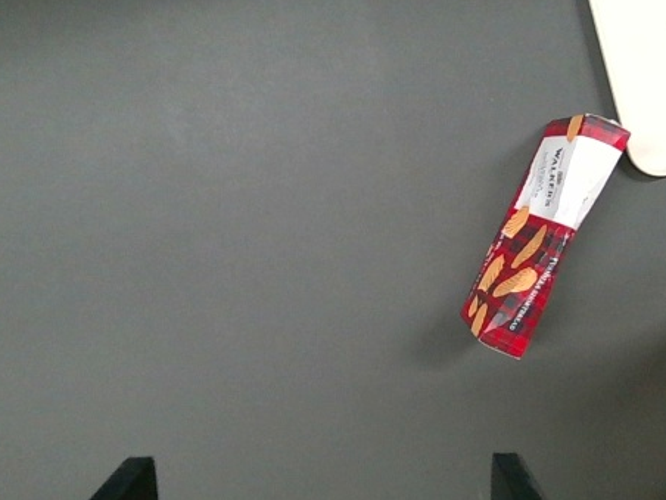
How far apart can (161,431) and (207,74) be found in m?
0.379

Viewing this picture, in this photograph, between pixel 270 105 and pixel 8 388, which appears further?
pixel 8 388

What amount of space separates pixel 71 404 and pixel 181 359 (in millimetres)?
138

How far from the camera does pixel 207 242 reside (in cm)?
59.6

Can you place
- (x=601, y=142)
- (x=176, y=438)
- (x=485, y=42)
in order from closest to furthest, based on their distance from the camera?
(x=601, y=142), (x=485, y=42), (x=176, y=438)

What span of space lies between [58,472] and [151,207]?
321 mm

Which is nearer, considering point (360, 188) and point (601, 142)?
point (601, 142)

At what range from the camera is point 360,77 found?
1.852 ft

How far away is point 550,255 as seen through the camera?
45.8 centimetres

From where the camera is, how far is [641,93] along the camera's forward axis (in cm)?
53.5

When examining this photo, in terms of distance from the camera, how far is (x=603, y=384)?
57.1 cm

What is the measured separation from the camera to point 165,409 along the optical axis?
62.1cm

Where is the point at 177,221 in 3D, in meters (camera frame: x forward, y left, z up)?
(0.597, 0.159, 0.028)

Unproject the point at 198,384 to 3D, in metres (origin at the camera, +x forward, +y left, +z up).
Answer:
(0.614, 0.144, -0.144)

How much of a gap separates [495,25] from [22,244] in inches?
20.80

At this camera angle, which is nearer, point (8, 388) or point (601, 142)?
point (601, 142)

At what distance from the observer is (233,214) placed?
0.591 m

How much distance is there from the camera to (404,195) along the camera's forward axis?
1.876 feet

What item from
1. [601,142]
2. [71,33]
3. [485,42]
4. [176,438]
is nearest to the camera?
[601,142]

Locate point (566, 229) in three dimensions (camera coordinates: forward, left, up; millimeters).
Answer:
(453, -189, 17)

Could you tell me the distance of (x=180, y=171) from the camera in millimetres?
591

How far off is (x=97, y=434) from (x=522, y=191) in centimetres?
52.1

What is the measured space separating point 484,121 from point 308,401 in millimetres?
339
